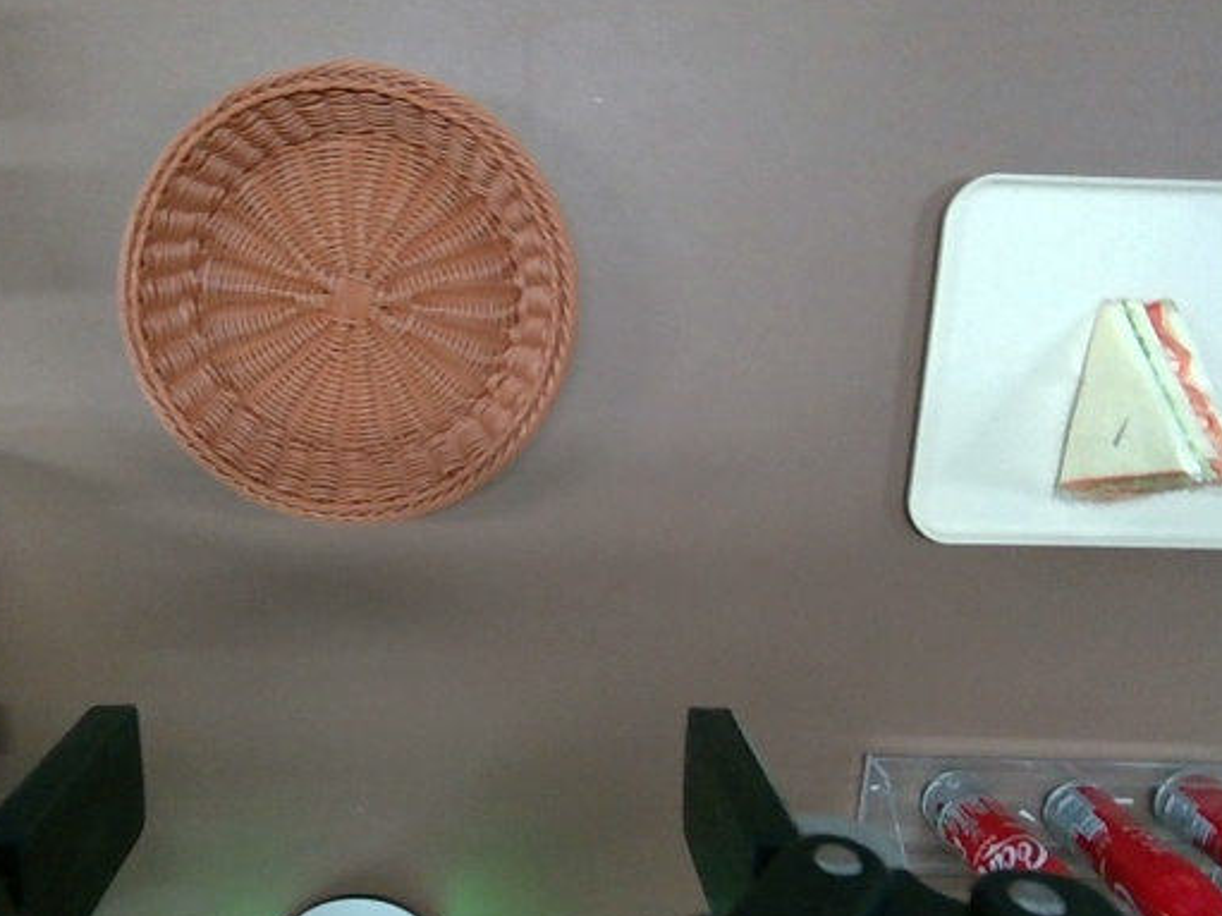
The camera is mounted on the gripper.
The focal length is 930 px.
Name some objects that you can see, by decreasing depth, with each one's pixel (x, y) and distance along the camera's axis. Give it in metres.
- red soda bottle: [957, 804]; 0.721 m
- round wicker basket: [347, 290]; 0.633 m

